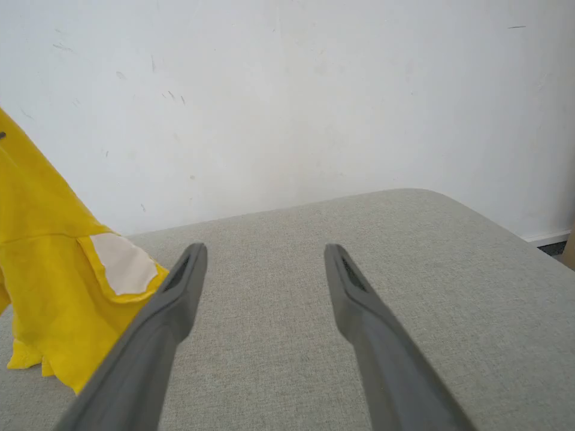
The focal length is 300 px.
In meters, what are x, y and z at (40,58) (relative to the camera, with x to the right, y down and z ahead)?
(-0.439, -0.281, 0.481)

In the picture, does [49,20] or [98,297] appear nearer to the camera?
[98,297]

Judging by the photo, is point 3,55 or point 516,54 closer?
point 3,55

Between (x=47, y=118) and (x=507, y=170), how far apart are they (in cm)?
98.9

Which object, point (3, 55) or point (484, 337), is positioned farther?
point (3, 55)

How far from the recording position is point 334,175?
65.6 cm

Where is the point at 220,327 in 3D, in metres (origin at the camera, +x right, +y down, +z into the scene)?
(-0.062, 0.103, 0.268)

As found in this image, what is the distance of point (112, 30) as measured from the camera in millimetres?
481

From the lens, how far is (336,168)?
0.649 meters

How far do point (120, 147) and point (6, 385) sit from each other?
1.479 ft

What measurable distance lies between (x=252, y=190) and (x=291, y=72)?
0.246 m

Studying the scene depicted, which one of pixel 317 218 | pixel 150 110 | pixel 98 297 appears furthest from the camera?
pixel 150 110

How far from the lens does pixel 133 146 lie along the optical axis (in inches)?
22.49

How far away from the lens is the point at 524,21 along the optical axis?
1.836ft

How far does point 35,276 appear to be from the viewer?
19.1 centimetres

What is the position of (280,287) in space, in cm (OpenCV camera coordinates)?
(-0.8, 7.5, 31.1)

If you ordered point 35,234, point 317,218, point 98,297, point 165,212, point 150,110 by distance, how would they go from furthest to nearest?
point 165,212
point 150,110
point 317,218
point 98,297
point 35,234

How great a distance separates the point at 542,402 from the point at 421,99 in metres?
0.550

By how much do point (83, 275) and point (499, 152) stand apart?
80.6cm

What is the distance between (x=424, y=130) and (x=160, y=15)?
0.550 metres

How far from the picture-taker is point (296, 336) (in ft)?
0.837

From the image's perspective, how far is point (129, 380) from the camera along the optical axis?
59 mm

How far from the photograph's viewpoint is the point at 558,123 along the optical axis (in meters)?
0.666
